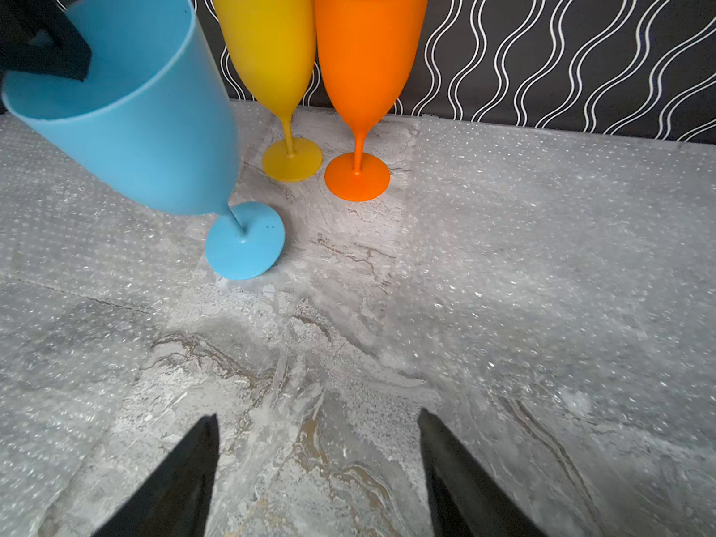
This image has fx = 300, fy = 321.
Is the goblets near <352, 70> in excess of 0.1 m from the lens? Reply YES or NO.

YES

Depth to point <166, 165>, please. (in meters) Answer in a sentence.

The depth of point <166, 165> is 0.146 m.

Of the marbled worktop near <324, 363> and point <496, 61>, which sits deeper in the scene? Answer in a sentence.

Comparing point <496, 61> and the marbled worktop near <324, 363>, the more distant object is point <496, 61>.

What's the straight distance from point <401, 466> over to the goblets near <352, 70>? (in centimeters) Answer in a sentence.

The direct distance between point <401, 466> and the goblets near <352, 70> works out to 27.0 cm.

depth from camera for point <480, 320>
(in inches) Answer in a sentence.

From the viewpoint of this photo, point <480, 320> is 10.7 in away.

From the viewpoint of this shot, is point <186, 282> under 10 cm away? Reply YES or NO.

NO

